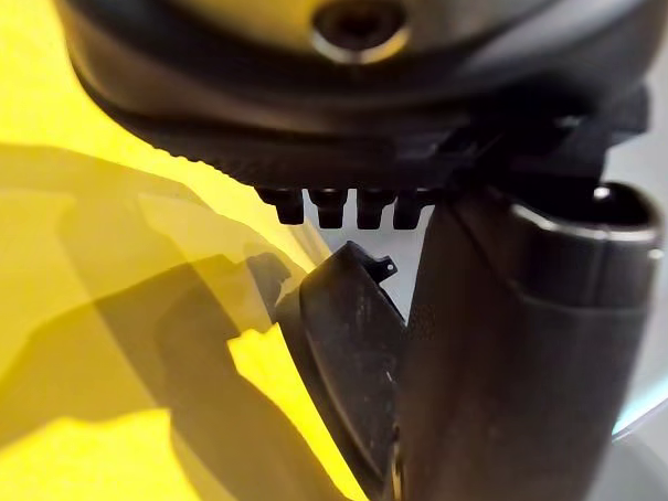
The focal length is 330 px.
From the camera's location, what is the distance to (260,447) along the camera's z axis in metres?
0.119

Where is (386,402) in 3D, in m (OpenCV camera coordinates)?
(0.018, 0.051, 0.108)

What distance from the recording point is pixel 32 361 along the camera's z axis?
0.262 ft

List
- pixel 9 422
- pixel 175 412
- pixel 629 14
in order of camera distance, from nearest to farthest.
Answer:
pixel 629 14
pixel 9 422
pixel 175 412

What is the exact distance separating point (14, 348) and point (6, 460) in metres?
0.025

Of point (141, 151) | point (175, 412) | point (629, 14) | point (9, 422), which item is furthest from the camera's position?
point (141, 151)

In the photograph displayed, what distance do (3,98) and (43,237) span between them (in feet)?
0.178

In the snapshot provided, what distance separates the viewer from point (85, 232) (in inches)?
4.40

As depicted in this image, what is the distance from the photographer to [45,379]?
0.262 feet

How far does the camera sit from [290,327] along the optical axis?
148 millimetres

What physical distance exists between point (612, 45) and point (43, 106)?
6.55 inches

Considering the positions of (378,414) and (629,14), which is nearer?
(629,14)

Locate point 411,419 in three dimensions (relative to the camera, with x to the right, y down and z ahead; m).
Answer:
(0.015, 0.033, 0.062)

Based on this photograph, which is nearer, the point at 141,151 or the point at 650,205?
the point at 650,205

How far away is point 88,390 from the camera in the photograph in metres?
0.086

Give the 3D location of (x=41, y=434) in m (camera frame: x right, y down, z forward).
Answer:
(-0.066, 0.041, 0.073)

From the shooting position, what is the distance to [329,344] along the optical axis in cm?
12.8

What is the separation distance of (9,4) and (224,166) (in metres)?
0.145

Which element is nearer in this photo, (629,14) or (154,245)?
(629,14)

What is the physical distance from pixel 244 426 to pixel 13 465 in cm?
6.5

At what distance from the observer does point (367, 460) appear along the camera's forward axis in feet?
0.323

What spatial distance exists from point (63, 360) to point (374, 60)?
101mm

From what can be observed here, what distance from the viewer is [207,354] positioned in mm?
122
